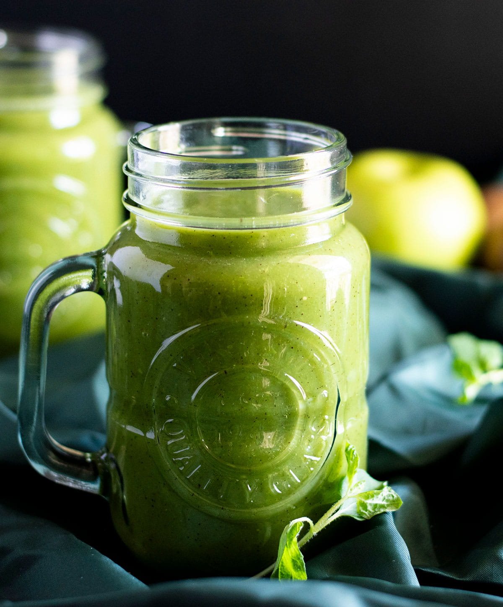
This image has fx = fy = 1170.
Measured from the camera, the jar handle @ x=36, y=370 is 0.36 m away.
Of the green apple @ x=416, y=206 and point x=156, y=174, the camera is closer to point x=156, y=174.
Between the jar handle @ x=36, y=370 and the threaded jar neck @ x=237, y=172, the distance is 0.09 m.
The distance between the lens and the threaded jar neck @ x=237, y=172 is 0.33 m.
Measured from the camera, point x=132, y=288 is 0.34 m away.
From the viewpoint of this photo, the glass mason jar mug @ x=219, y=344 is 0.33 m away.
